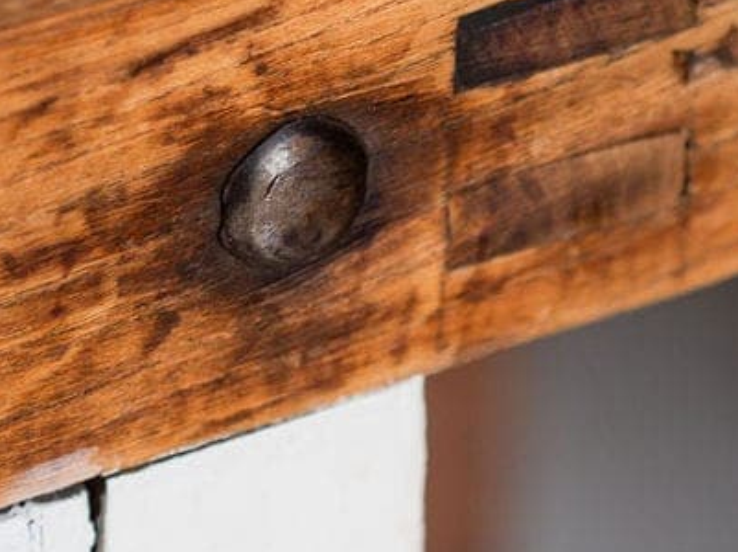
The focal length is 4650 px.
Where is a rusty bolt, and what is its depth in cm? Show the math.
Location: (295, 194)
Edge pixels: (245, 260), (348, 127)
Size in the image = √((348 - 245)² + (260 - 127)²) = 168 px
Actual size ≈ 2.3 cm
Distance from the camera = focal length × actual size / size in the image = 4650 × 2.3 / 168 = 63.7 cm
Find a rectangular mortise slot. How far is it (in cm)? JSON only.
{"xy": [578, 21], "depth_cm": 64.8}
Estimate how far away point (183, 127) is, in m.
0.625
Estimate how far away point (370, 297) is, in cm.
66.1
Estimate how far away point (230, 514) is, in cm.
68.5
